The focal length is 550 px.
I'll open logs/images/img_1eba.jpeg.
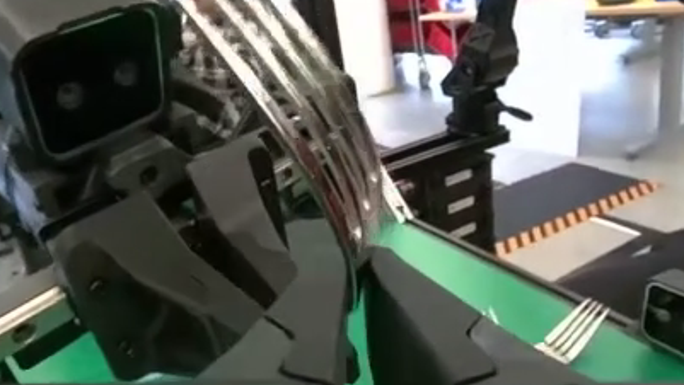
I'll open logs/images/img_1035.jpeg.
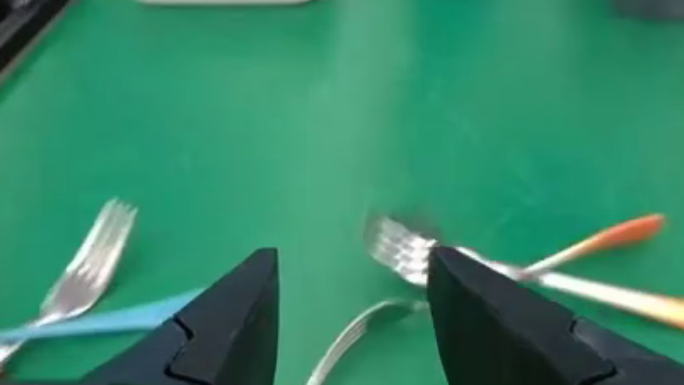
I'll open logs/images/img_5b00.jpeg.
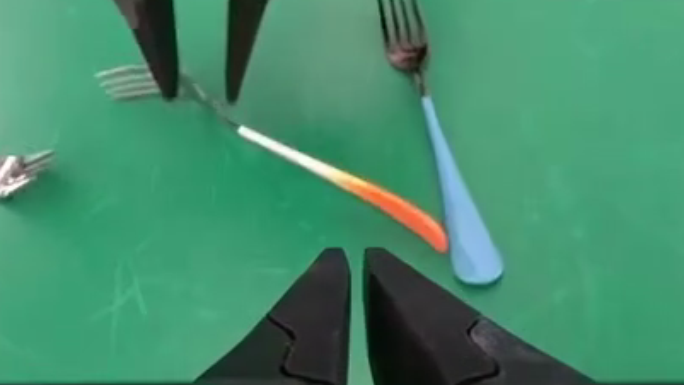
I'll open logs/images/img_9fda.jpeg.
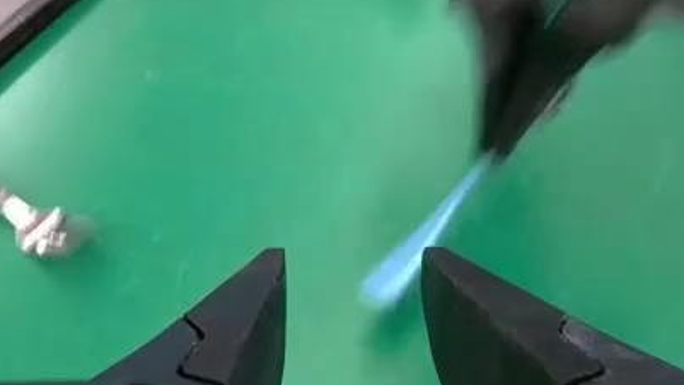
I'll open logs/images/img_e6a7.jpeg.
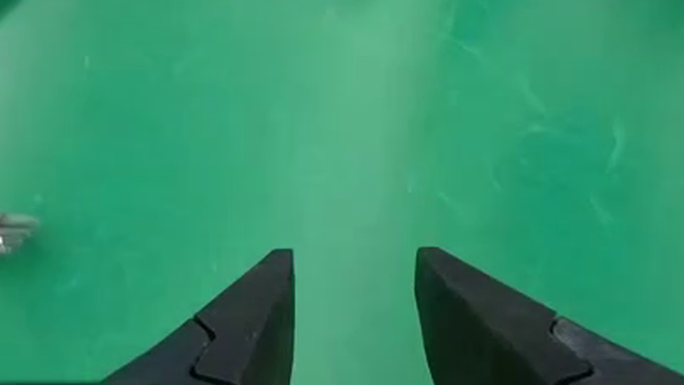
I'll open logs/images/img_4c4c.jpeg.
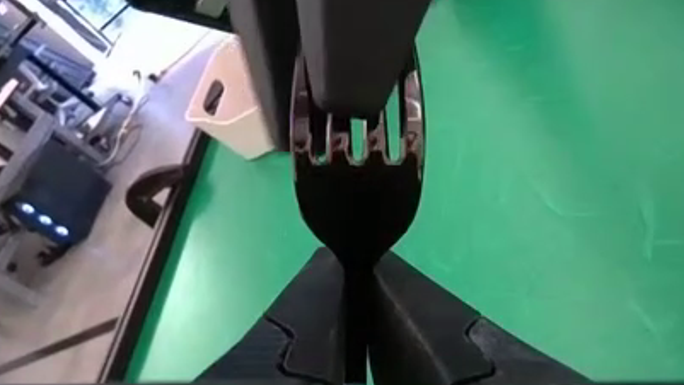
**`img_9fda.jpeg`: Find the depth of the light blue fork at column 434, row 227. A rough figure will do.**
0.28 m.

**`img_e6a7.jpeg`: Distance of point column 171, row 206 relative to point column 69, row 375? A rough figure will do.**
0.09 m.

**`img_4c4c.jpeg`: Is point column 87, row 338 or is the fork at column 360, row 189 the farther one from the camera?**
Point column 87, row 338.

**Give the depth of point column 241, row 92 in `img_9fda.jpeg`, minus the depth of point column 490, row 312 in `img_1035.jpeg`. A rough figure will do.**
0.28 m.

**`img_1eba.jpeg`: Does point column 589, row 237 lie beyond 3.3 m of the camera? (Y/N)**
N.

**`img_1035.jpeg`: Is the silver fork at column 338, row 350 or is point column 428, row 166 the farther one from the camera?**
Point column 428, row 166.

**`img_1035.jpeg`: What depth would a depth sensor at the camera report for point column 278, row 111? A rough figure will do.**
0.38 m.

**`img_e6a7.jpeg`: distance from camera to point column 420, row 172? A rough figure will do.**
0.28 m.

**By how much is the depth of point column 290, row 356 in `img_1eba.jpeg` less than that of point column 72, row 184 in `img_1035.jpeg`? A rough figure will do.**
0.28 m.

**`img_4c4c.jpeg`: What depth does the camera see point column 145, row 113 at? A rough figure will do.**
4.00 m.

